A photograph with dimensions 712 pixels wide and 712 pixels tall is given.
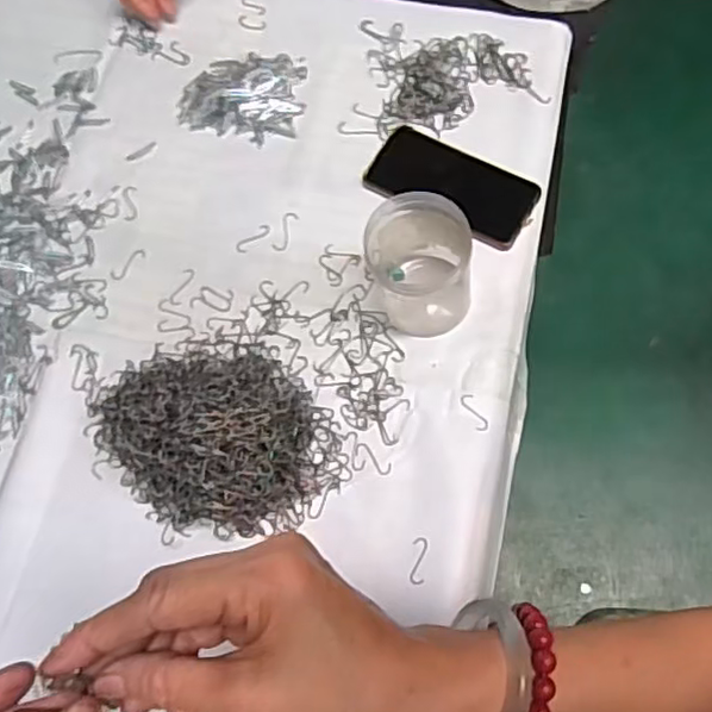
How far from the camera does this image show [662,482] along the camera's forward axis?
1.330 meters

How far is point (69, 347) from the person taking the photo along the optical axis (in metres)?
0.731

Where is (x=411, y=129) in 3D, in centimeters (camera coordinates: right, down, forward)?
(6.2, -23.5, 74.5)

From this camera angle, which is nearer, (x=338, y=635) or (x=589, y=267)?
(x=338, y=635)

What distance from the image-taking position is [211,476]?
0.602 meters

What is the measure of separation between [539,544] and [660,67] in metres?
1.179

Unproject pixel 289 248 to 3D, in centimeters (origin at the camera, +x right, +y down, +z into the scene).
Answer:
(-5.9, -10.7, 73.3)

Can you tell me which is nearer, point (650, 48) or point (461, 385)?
point (461, 385)

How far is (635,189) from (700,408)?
1.730ft

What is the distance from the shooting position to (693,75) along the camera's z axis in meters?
1.620

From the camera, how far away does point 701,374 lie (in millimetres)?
1372

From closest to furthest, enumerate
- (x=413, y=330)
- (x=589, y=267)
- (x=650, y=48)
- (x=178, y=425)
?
(x=178, y=425) → (x=413, y=330) → (x=589, y=267) → (x=650, y=48)

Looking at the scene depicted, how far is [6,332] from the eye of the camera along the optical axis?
73.8 cm

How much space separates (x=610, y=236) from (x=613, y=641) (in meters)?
1.358

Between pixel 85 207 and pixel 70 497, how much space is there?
29.4 centimetres

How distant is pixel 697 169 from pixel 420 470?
1.281m

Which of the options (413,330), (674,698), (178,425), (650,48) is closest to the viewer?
(674,698)

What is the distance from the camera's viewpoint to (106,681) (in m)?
0.271

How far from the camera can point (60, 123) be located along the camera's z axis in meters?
0.827

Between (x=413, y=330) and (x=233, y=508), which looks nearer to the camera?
(x=233, y=508)

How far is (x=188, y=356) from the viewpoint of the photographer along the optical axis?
0.703 meters

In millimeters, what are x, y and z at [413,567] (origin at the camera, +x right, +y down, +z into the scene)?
(52, 180, 605)

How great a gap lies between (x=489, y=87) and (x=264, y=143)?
0.808 feet
